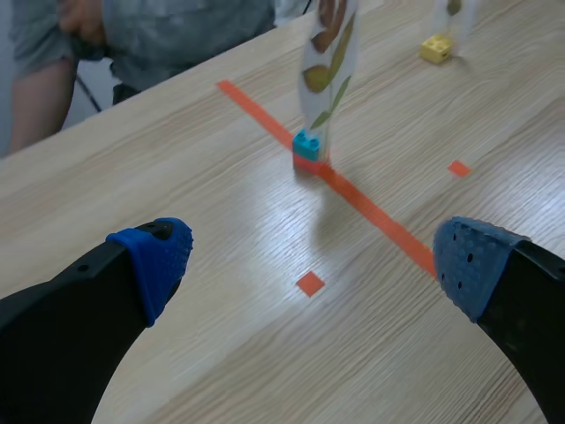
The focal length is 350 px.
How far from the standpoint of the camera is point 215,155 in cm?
43.0

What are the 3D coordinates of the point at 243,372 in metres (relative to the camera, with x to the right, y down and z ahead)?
(-0.036, 0.130, 0.292)

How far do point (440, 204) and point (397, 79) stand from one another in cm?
21.1

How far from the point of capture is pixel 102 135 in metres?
0.47

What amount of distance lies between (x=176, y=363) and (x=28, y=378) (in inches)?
10.30

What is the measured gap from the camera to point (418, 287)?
0.32 metres

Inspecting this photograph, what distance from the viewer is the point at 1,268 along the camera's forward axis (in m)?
0.37

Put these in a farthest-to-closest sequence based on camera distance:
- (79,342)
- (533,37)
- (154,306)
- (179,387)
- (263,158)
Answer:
(533,37)
(263,158)
(179,387)
(154,306)
(79,342)

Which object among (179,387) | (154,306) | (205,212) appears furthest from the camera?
(205,212)

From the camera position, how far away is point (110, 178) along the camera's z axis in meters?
0.42

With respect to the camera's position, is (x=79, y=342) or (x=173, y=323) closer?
(x=79, y=342)

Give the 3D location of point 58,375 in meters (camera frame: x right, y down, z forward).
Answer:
(-0.046, 0.032, 0.069)

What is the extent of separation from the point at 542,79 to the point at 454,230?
493 millimetres

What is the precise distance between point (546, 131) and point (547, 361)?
0.44 meters

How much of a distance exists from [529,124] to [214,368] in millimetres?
446

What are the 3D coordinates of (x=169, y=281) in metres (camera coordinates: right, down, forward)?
(-0.035, 0.019, 0.104)

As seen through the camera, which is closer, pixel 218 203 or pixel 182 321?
pixel 182 321

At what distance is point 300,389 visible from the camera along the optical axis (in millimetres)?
282

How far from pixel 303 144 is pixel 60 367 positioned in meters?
0.33

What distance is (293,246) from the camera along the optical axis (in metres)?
0.35

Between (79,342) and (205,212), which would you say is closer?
(79,342)

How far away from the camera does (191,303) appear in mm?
329

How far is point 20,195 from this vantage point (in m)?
0.42
